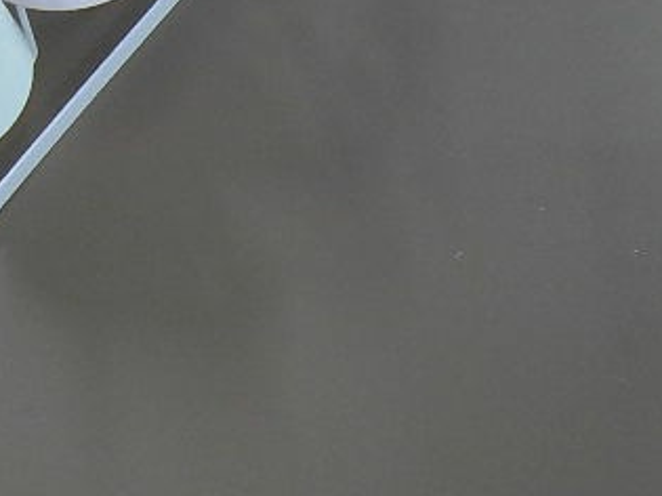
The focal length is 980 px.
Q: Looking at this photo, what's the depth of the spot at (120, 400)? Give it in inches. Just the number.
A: 16.2
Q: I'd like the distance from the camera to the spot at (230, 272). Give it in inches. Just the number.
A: 17.0
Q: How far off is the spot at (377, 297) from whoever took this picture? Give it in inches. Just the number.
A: 17.1
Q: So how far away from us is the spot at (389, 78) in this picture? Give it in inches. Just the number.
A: 18.4
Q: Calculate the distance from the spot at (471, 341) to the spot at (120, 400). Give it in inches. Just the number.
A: 6.1
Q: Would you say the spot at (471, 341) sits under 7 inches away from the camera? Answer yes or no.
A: No
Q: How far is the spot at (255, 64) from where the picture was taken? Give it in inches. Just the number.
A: 18.3
